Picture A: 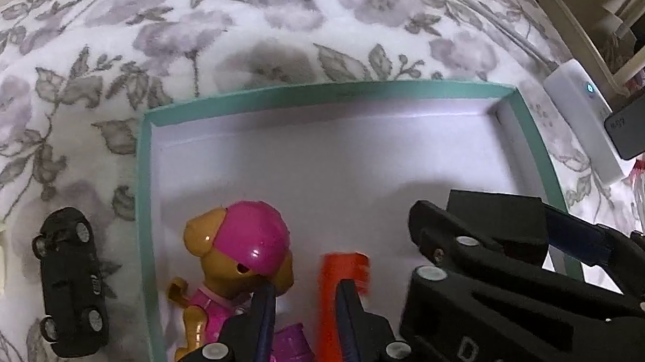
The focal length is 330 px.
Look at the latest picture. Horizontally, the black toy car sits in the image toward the left.
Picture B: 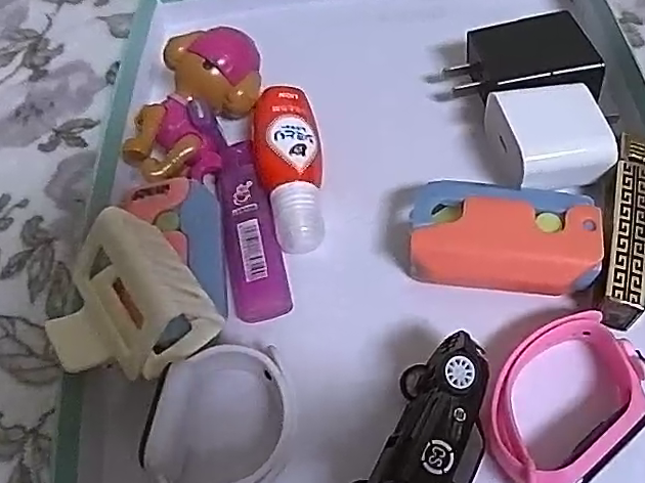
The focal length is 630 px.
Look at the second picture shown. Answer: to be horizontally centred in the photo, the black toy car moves left.
